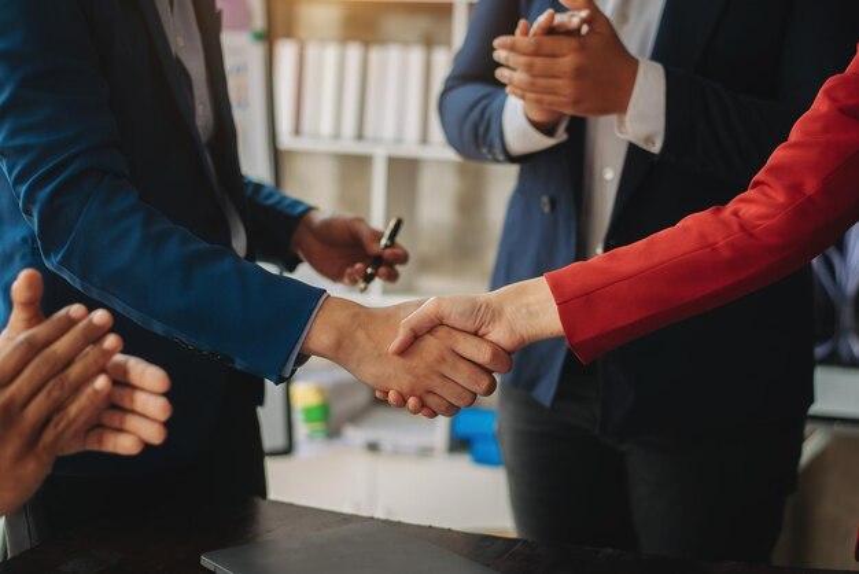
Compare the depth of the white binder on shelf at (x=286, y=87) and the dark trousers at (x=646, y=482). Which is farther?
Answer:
white binder on shelf
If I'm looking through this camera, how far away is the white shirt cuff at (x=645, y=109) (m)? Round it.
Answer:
2.1
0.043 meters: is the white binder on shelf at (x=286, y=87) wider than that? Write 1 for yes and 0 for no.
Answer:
1
